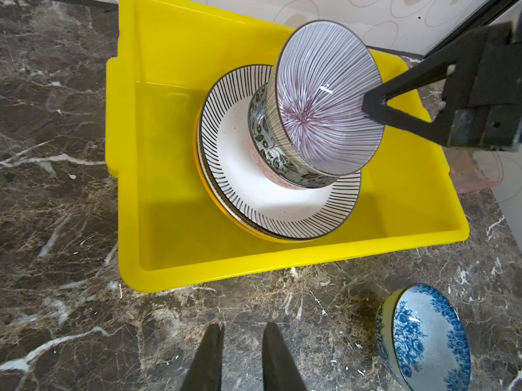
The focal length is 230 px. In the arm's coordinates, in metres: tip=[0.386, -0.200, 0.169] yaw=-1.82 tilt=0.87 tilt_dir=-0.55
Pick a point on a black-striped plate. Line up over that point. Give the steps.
Black-striped plate: at (286, 215)
Where the gripper would land: (187, 315)
Error right in the picture ~ 0.099 m
Error up in the picture ~ 0.097 m
Picture right, in the arm's axes = (cos(yaw), sin(yaw)) = (cos(-1.82), sin(-1.82)) = (-0.247, -0.969)
Picture up, in the arm's axes = (-sin(yaw), cos(yaw)) = (0.969, -0.247)
Move = error right * picture right + error up * picture up = 0.099 * (-0.247, -0.969) + 0.097 * (0.969, -0.247) = (0.070, -0.120) m
New position = tip + move = (0.386, -0.200) + (0.070, -0.120) = (0.456, -0.320) m
Length of the move = sqrt(0.070**2 + (-0.120)**2) = 0.139 m
Lined up before the move (within 0.02 m)? 0.139 >= 0.02, so no
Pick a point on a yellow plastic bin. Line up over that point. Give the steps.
Yellow plastic bin: at (183, 42)
Where the gripper would land: (187, 315)
Error right in the picture ~ -0.033 m
Error up in the picture ~ 0.255 m
Picture right, in the arm's axes = (cos(yaw), sin(yaw)) = (cos(-1.82), sin(-1.82)) = (-0.247, -0.969)
Picture up, in the arm's axes = (-sin(yaw), cos(yaw)) = (0.969, -0.247)
Move = error right * picture right + error up * picture up = -0.033 * (-0.247, -0.969) + 0.255 * (0.969, -0.247) = (0.255, -0.031) m
New position = tip + move = (0.386, -0.200) + (0.255, -0.031) = (0.641, -0.231) m
Length of the move = sqrt(0.255**2 + (-0.031)**2) = 0.257 m
Lined up before the move (within 0.02 m)? 0.257 >= 0.02, so no
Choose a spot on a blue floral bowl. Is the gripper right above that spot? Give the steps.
Blue floral bowl: at (420, 333)
Where the gripper would land: (187, 315)
Error right in the picture ~ 0.301 m
Error up in the picture ~ -0.027 m
Picture right, in the arm's axes = (cos(yaw), sin(yaw)) = (cos(-1.82), sin(-1.82)) = (-0.247, -0.969)
Picture up, in the arm's axes = (-sin(yaw), cos(yaw)) = (0.969, -0.247)
Move = error right * picture right + error up * picture up = 0.301 * (-0.247, -0.969) + (-0.027) * (0.969, -0.247) = (-0.101, -0.285) m
New position = tip + move = (0.386, -0.200) + (-0.101, -0.285) = (0.285, -0.485) m
Length of the move = sqrt((-0.101)**2 + (-0.285)**2) = 0.302 m
Lined up (within 0.02 m)? 0.302 >= 0.02, so no
